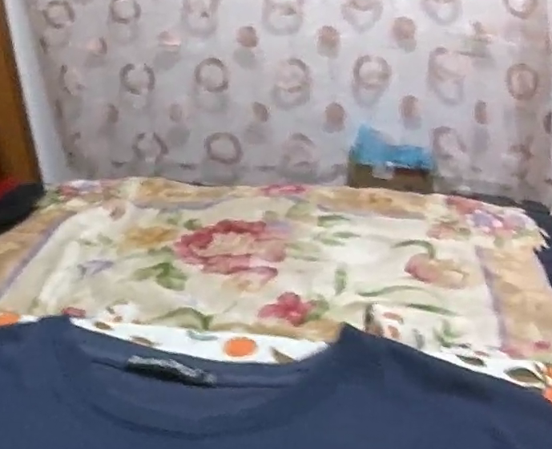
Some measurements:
Measured in 3D, the distance from the spot at pixel (54, 120) to the spot at pixel (259, 104) is ninety-six centimetres.
From the lens, the spot at pixel (54, 120) is about two hundred thirteen centimetres away.
The range from the camera to the spot at pixel (259, 104) is two hundred centimetres.
The spot at pixel (360, 145) appears at a camera distance of one hundred ninety-six centimetres.
The depth of the spot at pixel (485, 21) is one hundred seventy-one centimetres.
In camera coordinates, the spot at pixel (417, 55) has a depth of one hundred eighty-four centimetres.
Of the spot at pixel (455, 188) and the spot at pixel (362, 251), the camera is closer to the spot at pixel (362, 251).
